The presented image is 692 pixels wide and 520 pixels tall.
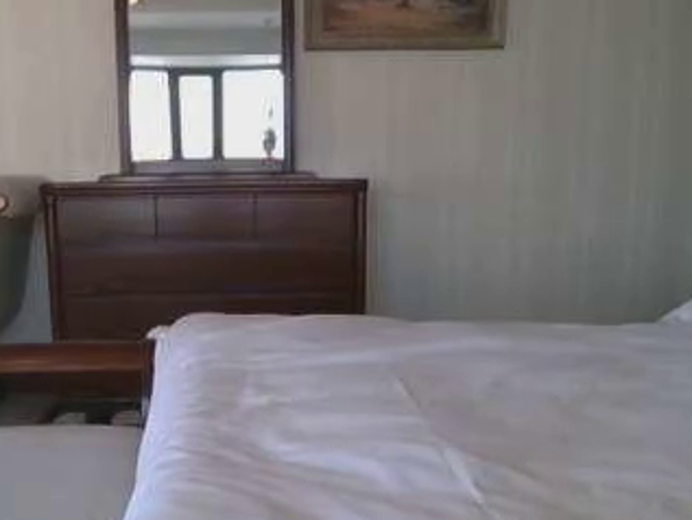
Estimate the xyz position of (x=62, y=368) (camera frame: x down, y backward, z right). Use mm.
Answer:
(205, -1587, -540)

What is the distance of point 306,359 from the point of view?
1305 mm

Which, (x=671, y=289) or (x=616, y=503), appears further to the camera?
(x=671, y=289)

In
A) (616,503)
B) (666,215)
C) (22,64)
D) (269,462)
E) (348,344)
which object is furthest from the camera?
(666,215)

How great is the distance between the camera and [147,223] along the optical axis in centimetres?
306.1

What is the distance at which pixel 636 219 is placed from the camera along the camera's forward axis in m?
3.81

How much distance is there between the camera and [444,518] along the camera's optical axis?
70.6cm

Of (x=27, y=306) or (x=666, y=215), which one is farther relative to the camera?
(x=666, y=215)

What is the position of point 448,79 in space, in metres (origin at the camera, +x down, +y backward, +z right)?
(-0.721, -3.649, 0.408)

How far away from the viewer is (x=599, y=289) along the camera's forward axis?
12.508 ft

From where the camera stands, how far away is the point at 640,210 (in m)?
3.80

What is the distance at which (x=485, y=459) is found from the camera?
0.85 metres

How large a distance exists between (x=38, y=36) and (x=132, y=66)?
396mm

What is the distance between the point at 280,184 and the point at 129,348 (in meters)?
1.57

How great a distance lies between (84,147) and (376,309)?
1.38 metres

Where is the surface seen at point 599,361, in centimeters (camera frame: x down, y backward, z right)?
(15.3, -130.3, 37.2)

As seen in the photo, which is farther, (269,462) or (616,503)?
(269,462)

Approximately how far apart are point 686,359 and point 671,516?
2.129ft

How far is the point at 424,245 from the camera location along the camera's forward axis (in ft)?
12.14

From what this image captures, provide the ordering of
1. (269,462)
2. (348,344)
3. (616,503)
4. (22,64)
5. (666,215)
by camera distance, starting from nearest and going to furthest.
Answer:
(616,503) → (269,462) → (348,344) → (22,64) → (666,215)

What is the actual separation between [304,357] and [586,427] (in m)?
0.48

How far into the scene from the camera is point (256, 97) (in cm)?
351.6

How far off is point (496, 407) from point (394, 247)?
8.703 feet
